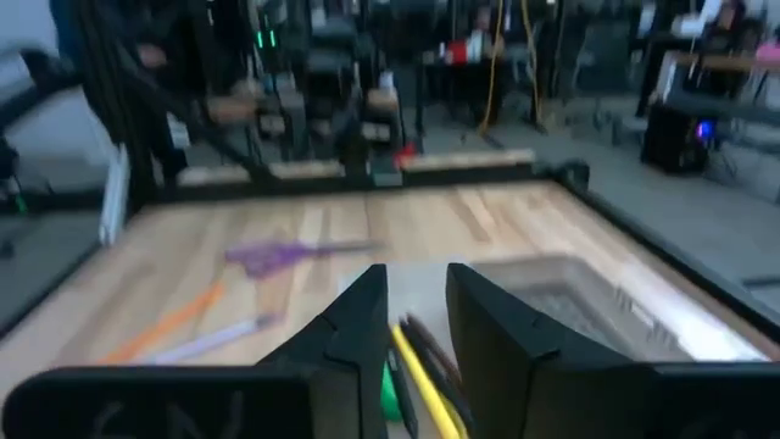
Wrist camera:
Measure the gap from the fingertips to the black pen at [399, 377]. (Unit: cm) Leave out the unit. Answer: 24.1
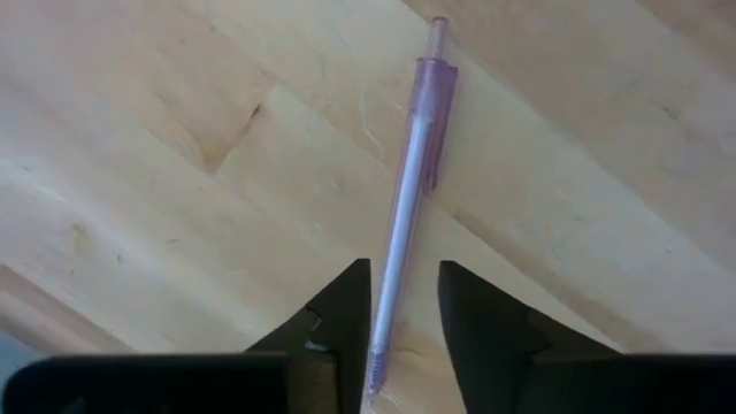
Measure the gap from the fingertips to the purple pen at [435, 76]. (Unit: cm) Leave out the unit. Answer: 7.3
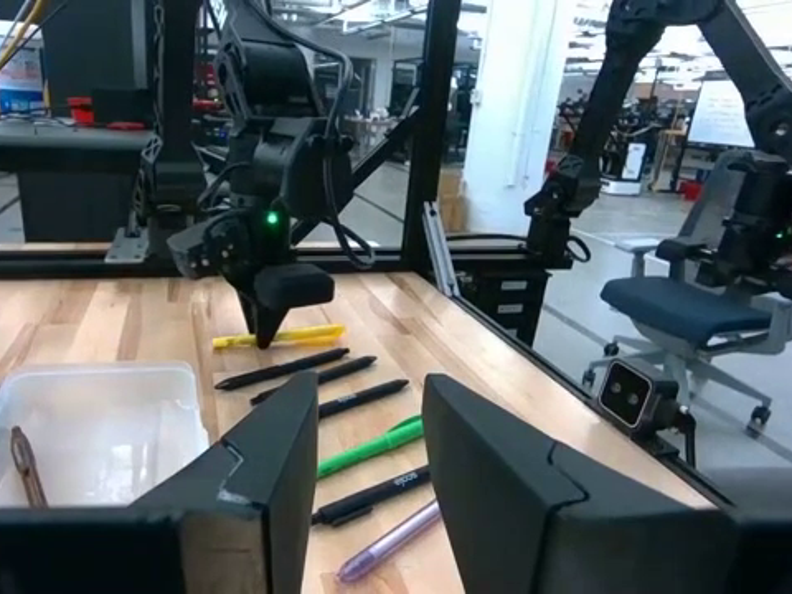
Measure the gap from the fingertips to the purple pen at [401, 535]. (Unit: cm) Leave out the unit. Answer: 24.7
